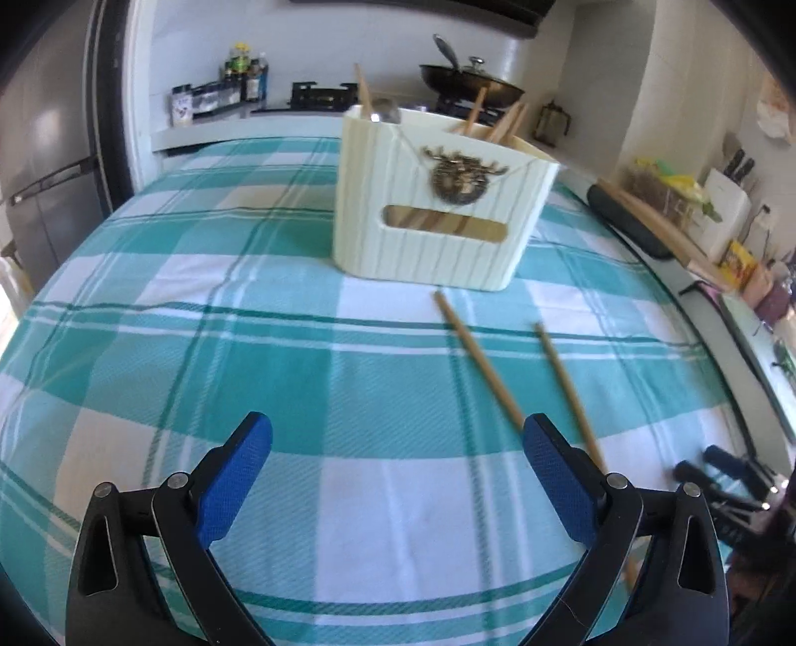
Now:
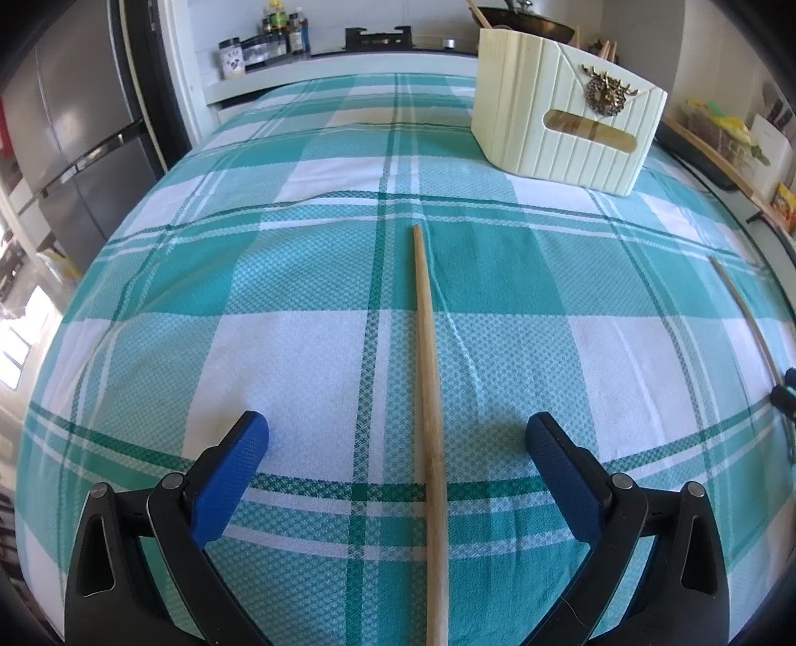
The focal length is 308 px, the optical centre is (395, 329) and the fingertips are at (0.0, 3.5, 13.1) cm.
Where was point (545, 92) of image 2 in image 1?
[378, 185]
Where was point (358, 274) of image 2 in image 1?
[161, 392]
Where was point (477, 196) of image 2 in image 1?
[294, 309]
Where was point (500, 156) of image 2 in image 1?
[341, 256]
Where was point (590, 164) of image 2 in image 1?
[446, 260]
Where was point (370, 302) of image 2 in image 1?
[161, 420]
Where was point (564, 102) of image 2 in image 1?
[404, 195]
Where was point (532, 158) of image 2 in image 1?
[371, 259]
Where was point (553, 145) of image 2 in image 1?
[395, 244]
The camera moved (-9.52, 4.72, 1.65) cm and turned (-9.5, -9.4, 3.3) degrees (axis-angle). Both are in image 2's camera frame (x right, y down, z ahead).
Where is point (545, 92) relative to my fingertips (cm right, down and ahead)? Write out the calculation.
Match in image 1: (378, 185)
Lens distortion: too large to triangulate
Depth ≈ 15.2 cm
Right of the camera ≈ 10.8 cm
Down from the camera ≈ -17.1 cm
From the fingertips = (right, down, depth) - fingertips = (10.8, -17.1, 15.2) - (0.0, 3.5, 13.1) = (10.8, -20.6, 2.1) cm
Between the fingers? no
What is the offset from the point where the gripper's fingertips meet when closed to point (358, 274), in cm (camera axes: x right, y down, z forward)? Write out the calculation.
Match in image 1: (161, 392)
Lens distortion: too large to triangulate
Depth ≈ 15.3 cm
Right of the camera = (x - centre x) × depth / focal length = (358 - 395) × 15.3 / 308 = -1.8 cm
Down from the camera = (y - centre y) × depth / focal length = (274 - 329) × 15.3 / 308 = -2.7 cm
From the fingertips = (right, down, depth) - fingertips = (-1.8, -2.7, 15.3) - (0.0, 3.5, 13.1) = (-1.8, -6.2, 2.2) cm
Between the fingers? no
